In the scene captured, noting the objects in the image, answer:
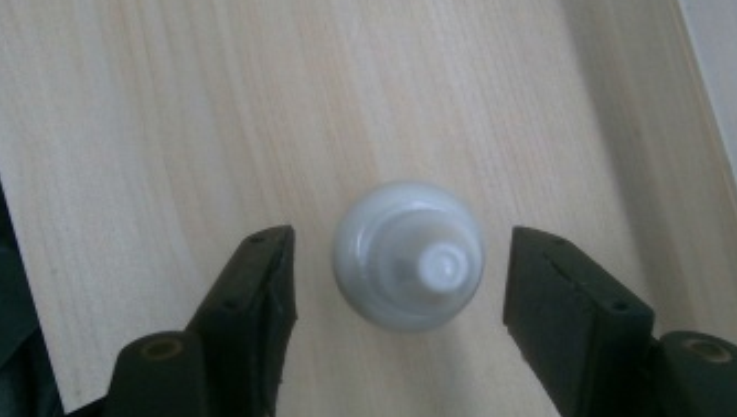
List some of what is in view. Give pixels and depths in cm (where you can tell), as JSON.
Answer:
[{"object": "small white bottle", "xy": [409, 254]}, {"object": "table", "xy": [164, 107], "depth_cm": 13.9}]

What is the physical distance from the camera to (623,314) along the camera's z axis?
0.069 metres

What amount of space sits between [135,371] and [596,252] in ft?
0.431

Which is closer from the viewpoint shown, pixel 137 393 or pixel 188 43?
pixel 137 393

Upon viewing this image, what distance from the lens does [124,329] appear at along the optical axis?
13.6 centimetres

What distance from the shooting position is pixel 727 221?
5.88 inches

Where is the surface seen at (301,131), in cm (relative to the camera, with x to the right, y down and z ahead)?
(-2.0, -2.2, 14.1)

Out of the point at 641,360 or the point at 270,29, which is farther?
the point at 270,29

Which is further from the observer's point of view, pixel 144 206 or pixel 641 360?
pixel 144 206

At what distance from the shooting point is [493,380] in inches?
5.62

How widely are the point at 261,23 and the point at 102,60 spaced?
0.155 feet

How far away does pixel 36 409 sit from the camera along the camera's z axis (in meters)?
0.210

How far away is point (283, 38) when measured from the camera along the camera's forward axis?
142mm

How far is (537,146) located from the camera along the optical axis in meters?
0.146

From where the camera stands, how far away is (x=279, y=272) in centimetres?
8.7

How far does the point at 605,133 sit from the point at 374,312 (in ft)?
0.289

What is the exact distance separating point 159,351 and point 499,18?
131 millimetres

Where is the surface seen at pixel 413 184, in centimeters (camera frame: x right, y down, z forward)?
(1.3, -0.7, 14.1)
